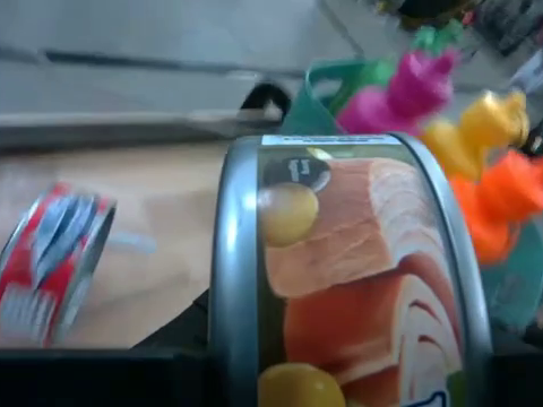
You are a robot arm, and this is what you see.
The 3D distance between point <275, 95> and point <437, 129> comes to 184 millimetres.
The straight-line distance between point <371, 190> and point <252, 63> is 2090 millimetres.
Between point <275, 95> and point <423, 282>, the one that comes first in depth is point <423, 282>.
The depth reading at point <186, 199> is 329 millimetres.
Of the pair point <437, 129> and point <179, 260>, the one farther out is point <437, 129>.
